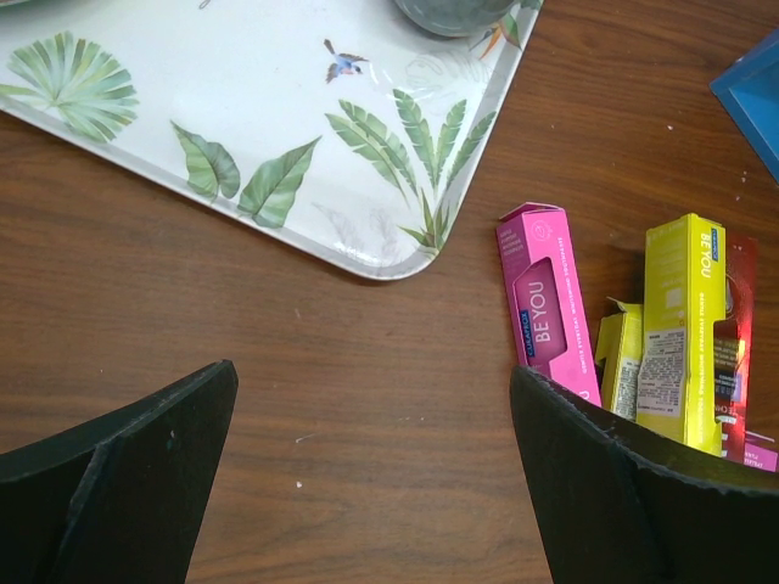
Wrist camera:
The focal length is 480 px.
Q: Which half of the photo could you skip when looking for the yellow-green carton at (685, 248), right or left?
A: Left
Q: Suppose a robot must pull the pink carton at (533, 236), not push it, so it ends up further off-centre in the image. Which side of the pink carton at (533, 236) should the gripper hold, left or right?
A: Right
